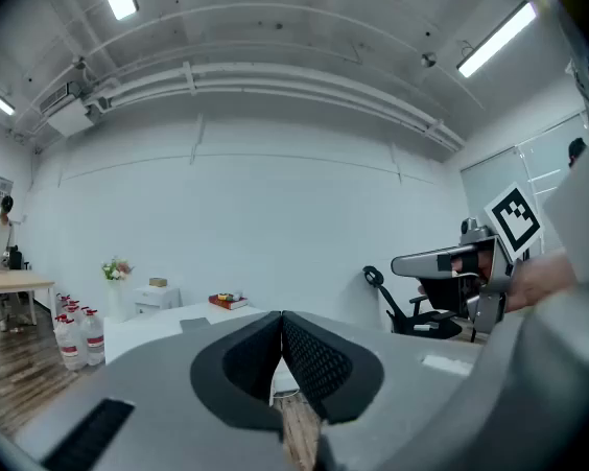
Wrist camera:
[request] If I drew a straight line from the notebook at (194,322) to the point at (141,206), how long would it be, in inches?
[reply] 54.6 inches
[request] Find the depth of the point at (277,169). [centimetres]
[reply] About 154.0 centimetres.
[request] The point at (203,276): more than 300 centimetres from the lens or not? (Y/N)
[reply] N.
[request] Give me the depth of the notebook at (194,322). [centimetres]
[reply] That's 72.5 centimetres.
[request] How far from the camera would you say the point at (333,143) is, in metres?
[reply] Its depth is about 1.721 metres.
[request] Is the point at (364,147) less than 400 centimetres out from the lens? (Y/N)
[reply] Y.
